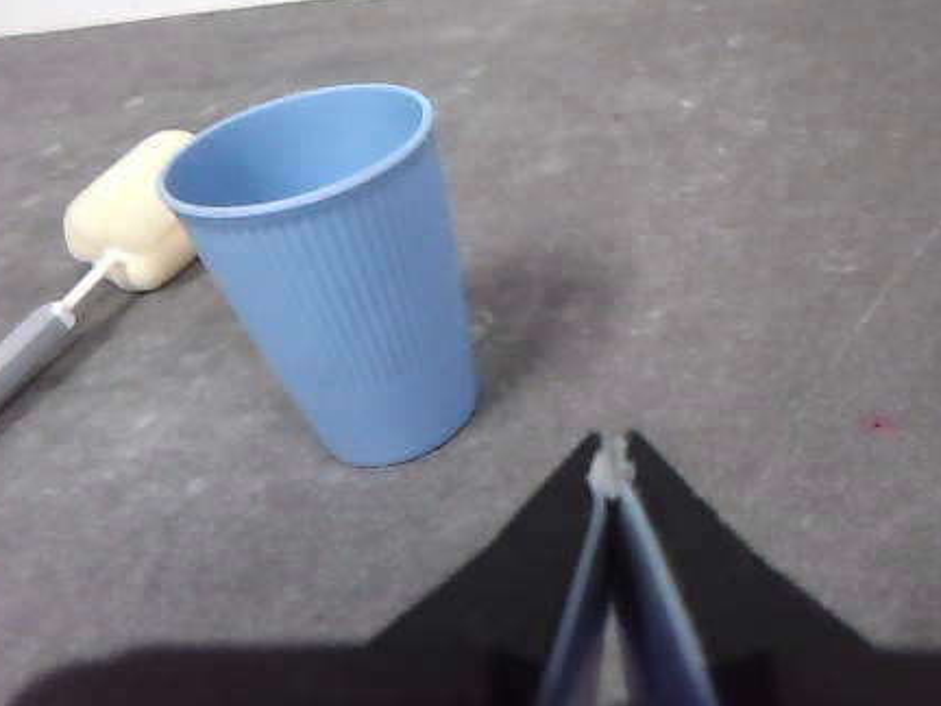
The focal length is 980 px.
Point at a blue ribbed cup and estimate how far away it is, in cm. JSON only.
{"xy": [308, 199], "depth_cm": 26.0}
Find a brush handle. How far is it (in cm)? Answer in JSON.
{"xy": [33, 345], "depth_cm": 39.6}
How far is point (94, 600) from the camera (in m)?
0.299
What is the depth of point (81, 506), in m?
0.337
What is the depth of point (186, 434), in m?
0.360
